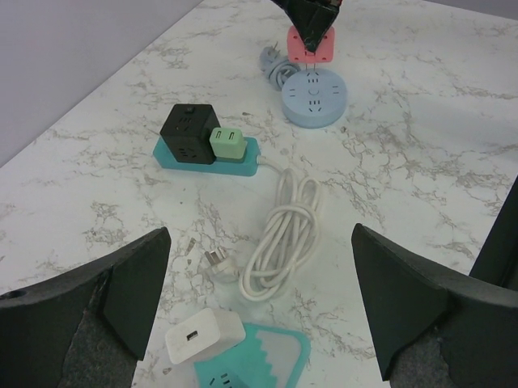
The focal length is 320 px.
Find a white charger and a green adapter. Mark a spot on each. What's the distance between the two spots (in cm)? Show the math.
White charger: pixel (204, 338), depth ≈ 27.8 cm
Green adapter: pixel (227, 145), depth ≈ 41.0 cm
Difference in the image plane ≈ 19.1 cm
Depth difference = 41.0 − 27.8 = 13.2 cm
Distance = √(difference in the image plane² + depth difference²) = √(19.1² + 13.2²) = 23.2 cm
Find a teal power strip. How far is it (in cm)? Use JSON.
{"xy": [271, 359], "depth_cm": 30.5}
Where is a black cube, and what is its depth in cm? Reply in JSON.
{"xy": [188, 133], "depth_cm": 40.4}
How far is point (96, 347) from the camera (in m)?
0.084
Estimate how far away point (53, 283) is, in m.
0.084
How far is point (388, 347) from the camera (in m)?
0.108
